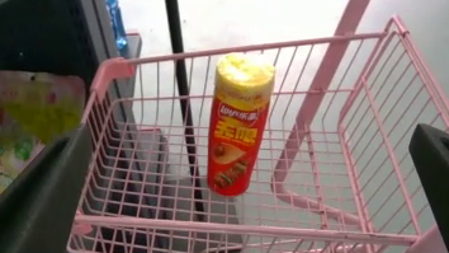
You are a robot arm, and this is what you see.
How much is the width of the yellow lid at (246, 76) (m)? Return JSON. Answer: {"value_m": 0.063}
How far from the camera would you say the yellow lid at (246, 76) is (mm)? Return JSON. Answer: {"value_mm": 463}
